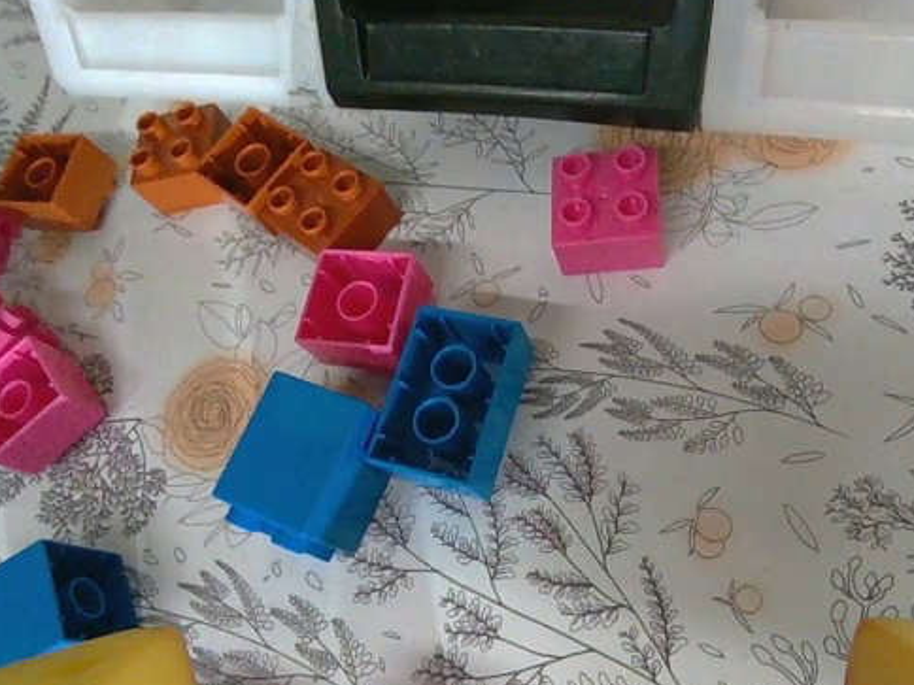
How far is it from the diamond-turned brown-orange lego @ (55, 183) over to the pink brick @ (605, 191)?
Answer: 20.8 centimetres
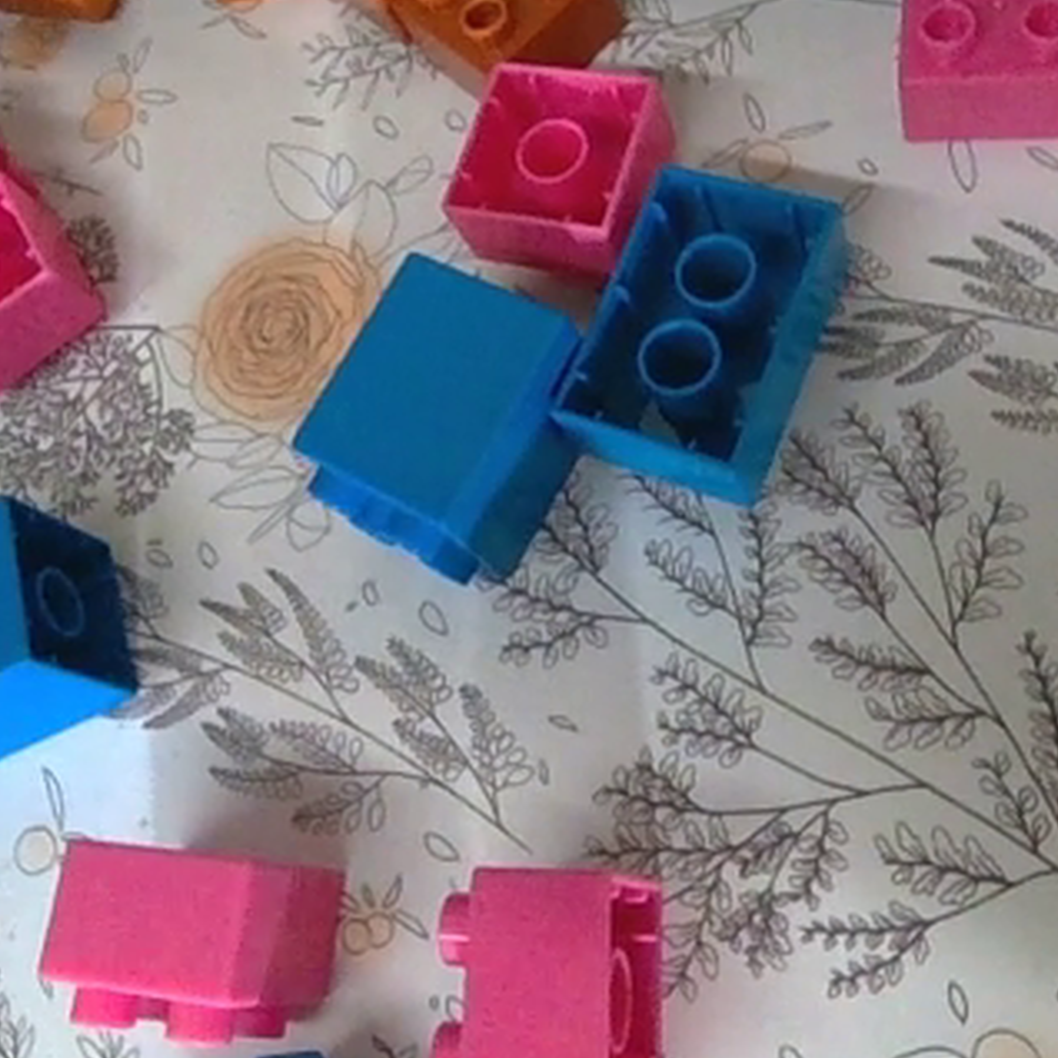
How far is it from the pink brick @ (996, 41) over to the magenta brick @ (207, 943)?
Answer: 18.4 centimetres
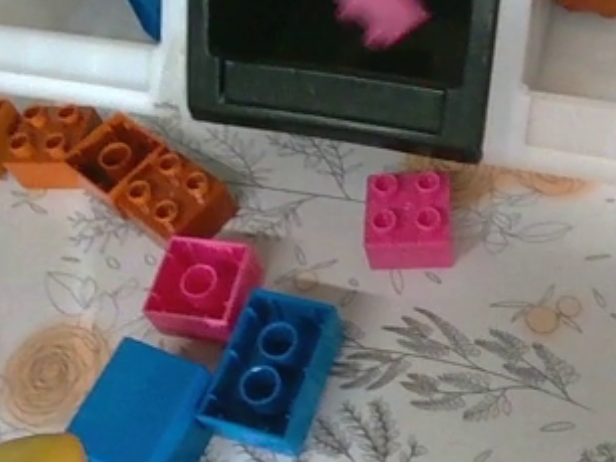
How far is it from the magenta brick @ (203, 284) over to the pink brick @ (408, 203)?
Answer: 8.0 centimetres
